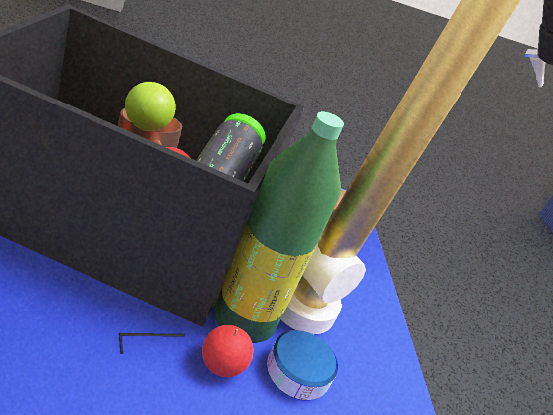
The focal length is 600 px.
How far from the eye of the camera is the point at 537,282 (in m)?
2.316

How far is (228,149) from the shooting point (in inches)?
29.68

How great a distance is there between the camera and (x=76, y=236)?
746 millimetres

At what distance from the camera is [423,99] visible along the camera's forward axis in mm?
663

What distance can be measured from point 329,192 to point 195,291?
0.708 feet

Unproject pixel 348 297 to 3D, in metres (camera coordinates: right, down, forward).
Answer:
(0.109, 0.135, 0.911)

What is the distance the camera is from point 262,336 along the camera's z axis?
2.541 ft

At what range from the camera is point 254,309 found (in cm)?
73.8

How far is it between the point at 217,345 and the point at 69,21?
527mm

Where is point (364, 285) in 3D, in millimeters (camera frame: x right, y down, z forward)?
(138, 122, 947)

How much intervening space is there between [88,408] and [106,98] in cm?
48.6

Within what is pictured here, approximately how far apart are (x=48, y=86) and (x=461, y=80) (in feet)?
1.981

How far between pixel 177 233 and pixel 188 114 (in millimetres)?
266

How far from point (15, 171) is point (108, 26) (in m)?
0.274

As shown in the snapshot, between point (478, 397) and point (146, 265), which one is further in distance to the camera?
point (478, 397)

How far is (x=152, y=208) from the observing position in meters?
0.694

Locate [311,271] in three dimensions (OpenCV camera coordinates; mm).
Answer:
(45, 82, 776)

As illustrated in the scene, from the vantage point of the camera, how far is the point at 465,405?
167.7 centimetres

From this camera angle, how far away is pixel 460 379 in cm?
175.1
